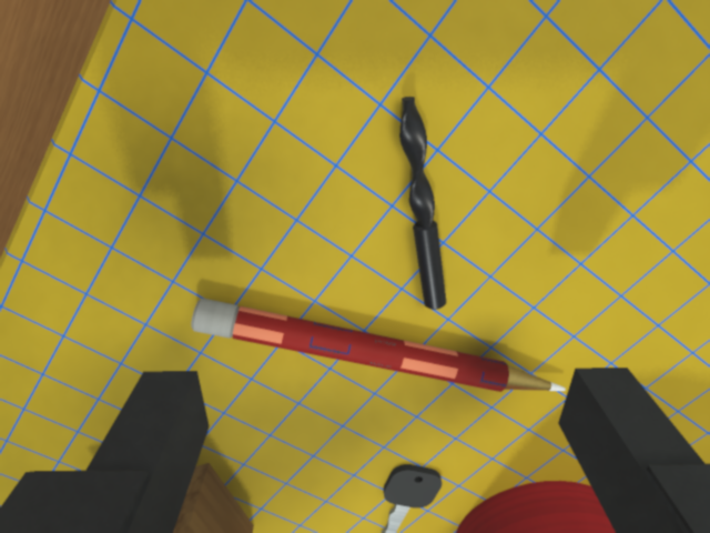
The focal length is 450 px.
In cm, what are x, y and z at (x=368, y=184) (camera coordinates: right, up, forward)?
(0.4, 2.6, 14.1)

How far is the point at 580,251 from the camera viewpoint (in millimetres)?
153

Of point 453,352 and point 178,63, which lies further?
point 453,352

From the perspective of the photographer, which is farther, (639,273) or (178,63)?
(639,273)

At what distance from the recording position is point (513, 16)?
4.72 inches

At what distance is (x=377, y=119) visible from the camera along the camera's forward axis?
5.18 inches

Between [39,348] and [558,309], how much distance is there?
0.193 metres

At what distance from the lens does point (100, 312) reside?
16.0 cm

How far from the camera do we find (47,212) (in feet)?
0.467

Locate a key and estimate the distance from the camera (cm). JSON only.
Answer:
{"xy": [409, 491], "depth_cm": 20.3}

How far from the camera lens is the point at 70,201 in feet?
0.462

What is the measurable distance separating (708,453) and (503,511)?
3.77 inches

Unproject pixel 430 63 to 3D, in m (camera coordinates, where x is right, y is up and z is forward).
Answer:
(0.021, 0.057, 0.125)

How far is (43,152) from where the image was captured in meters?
0.972

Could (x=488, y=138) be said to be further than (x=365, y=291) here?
No

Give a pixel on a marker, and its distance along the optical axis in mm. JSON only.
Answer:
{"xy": [361, 348], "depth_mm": 157}

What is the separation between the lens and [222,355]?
0.170 meters

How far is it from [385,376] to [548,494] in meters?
0.099

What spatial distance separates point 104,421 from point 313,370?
0.297ft
